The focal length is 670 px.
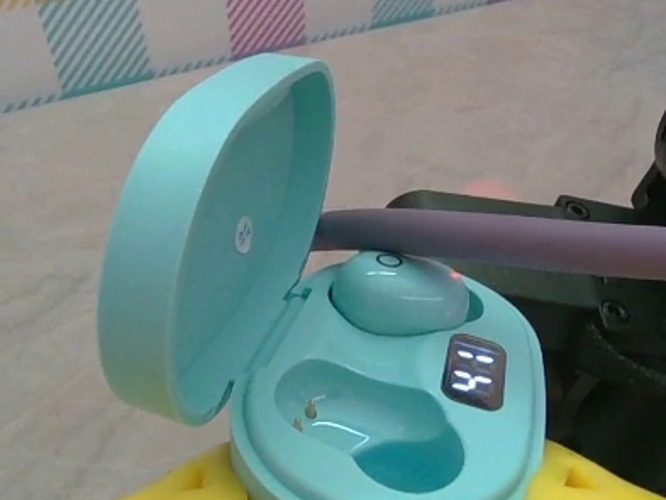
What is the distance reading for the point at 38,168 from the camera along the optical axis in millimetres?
562

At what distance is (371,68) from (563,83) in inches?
7.87

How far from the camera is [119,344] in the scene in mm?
72

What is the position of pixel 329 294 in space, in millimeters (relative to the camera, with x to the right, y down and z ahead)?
(0, 7, 105)

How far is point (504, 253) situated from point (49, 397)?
0.37 metres

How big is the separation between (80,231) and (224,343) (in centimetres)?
45.4

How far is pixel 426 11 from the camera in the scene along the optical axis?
0.81 meters

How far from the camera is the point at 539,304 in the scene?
15.6 centimetres

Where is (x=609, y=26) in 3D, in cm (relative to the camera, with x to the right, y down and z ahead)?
(33.3, -26.9, 77.0)

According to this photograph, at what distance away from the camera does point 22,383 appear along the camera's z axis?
412 millimetres

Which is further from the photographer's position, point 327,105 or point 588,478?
point 327,105

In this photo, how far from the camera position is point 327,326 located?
0.10 m

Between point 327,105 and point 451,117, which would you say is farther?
point 451,117

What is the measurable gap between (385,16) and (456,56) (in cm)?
12.6

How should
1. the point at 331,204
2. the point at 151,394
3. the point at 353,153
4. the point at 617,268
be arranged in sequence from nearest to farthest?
the point at 151,394
the point at 617,268
the point at 331,204
the point at 353,153

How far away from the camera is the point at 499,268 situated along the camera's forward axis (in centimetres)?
16.1

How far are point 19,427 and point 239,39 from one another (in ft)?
1.53

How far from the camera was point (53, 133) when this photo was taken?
1.966ft

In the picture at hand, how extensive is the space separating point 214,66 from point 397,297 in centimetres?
65.3

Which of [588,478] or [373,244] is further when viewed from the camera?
[373,244]

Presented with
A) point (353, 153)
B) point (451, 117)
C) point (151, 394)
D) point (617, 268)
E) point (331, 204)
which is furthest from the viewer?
point (451, 117)

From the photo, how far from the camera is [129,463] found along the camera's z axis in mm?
375

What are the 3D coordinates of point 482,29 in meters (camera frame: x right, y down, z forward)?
(0.174, -0.256, 0.757)
